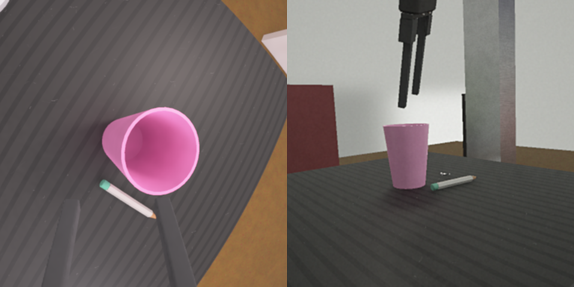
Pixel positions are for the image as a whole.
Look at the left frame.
[INFO] the pencil seen at column 127, row 198 from gripper fingertips (centimeters): 16.1
[INFO] left or right from the jaws to the cup seen at column 153, row 149: right
[INFO] TCP to the cup seen at column 153, row 149 along tool axis (centimeters): 14.0
